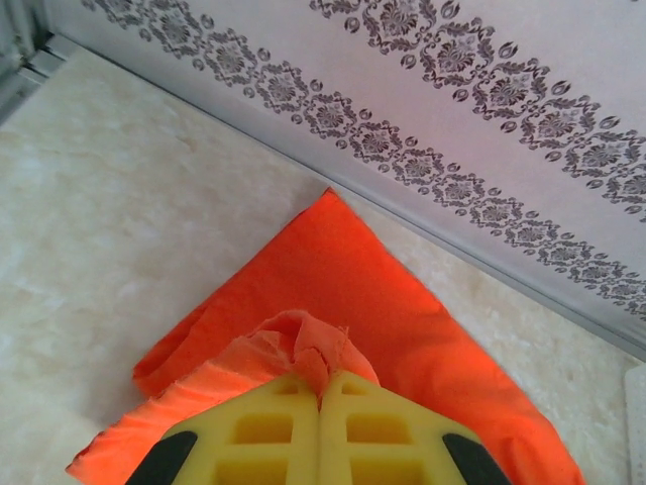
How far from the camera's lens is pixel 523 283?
57.6 centimetres

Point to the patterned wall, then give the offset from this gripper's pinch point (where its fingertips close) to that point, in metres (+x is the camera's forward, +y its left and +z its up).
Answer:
[485, 121], offset (0.293, -0.165, 0.156)

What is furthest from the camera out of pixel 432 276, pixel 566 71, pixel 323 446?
pixel 432 276

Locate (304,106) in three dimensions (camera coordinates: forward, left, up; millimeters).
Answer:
(434, 13, 152)

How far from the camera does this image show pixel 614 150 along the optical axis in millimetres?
372

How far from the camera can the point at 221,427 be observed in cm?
6.6

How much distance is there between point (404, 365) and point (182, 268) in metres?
0.254

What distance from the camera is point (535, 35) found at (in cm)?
30.7

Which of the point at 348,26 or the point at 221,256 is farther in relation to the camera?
the point at 221,256

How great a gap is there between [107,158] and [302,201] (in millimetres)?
210

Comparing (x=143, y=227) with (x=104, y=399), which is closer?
(x=104, y=399)

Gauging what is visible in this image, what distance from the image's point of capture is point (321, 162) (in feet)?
1.617

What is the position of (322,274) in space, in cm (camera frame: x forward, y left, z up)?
(43.5, -0.7, -3.1)

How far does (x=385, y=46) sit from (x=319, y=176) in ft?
0.585

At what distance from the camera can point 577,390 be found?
21.36 inches

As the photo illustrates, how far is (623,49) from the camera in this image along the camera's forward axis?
11.72 inches

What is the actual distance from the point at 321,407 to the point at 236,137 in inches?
17.01

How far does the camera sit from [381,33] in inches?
13.43

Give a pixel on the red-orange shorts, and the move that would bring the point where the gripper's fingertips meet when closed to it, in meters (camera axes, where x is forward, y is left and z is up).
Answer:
(353, 273), offset (0.356, -0.041, 0.003)
